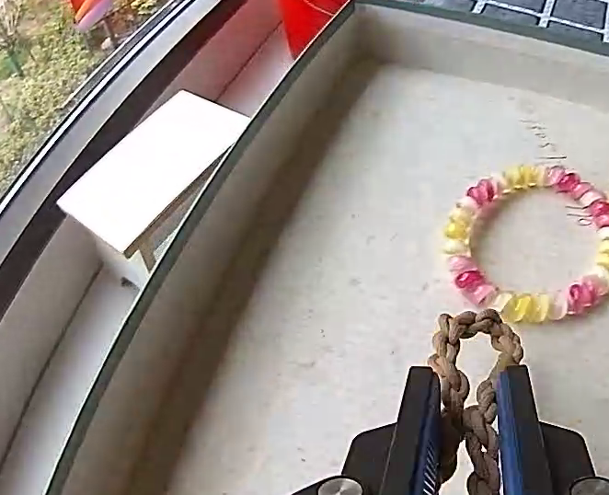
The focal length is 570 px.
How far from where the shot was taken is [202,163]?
789mm

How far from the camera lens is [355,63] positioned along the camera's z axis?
0.877 feet

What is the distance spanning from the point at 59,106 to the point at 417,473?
95.3cm

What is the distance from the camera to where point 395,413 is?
16.0 cm

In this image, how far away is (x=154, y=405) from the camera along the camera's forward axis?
165mm

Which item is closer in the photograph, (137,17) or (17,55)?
(17,55)

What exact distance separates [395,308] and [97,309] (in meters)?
0.81

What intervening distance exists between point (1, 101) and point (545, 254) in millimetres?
832

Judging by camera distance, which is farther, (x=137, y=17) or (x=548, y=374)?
(x=137, y=17)

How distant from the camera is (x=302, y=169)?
0.749 ft

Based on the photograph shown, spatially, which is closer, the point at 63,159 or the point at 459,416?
the point at 459,416

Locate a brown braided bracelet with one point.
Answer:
(472, 419)

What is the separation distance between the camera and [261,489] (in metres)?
0.15

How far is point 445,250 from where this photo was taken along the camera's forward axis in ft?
0.61

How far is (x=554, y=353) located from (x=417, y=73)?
15.8 centimetres

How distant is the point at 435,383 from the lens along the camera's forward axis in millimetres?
115

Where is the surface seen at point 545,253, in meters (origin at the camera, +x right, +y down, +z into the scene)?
(0.085, 0.002, 0.188)

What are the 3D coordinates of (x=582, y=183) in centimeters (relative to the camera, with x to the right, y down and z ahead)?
(10.5, -2.5, 19.7)
